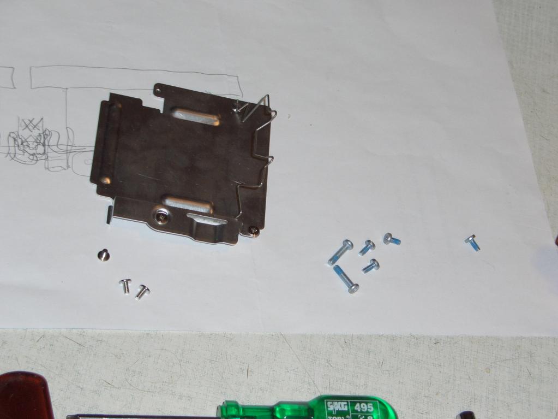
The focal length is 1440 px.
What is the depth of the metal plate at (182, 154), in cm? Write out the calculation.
Edge pixels: (93, 153), (267, 176)
Physical size ≈ 7.5 cm
Size in pixels = sqrt((267 - 93)^2 + (176 - 153)^2) = 176 px
Depth = focal length * physical size / size in pixels = 1440 * 7.5 / 176 = 61.4 cm
